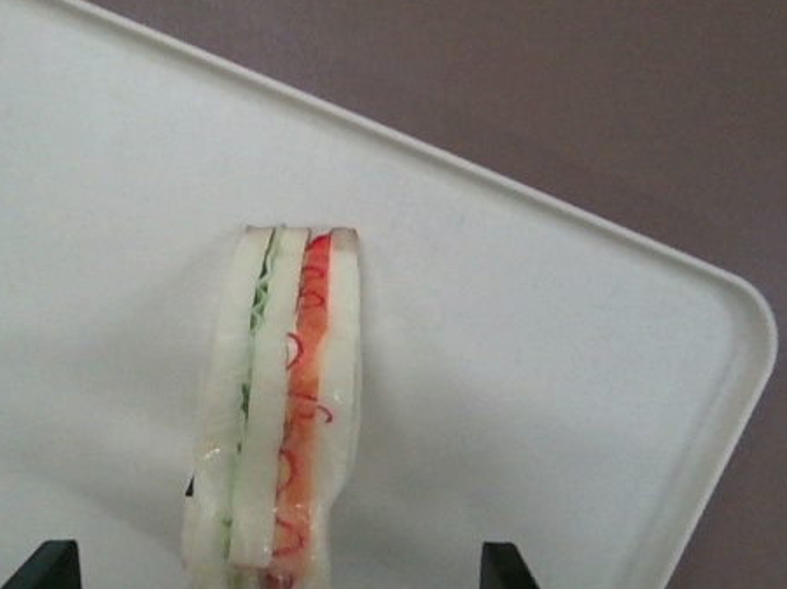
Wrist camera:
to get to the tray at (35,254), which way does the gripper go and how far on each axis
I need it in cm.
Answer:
Left 10.7 centimetres, then up 6.6 centimetres, then forward 11.9 centimetres.
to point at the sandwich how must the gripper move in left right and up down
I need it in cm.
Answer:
Left 0.5 centimetres, then up 1.5 centimetres.
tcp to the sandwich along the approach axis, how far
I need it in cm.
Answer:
About 4.9 centimetres.
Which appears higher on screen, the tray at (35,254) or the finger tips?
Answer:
The tray at (35,254).
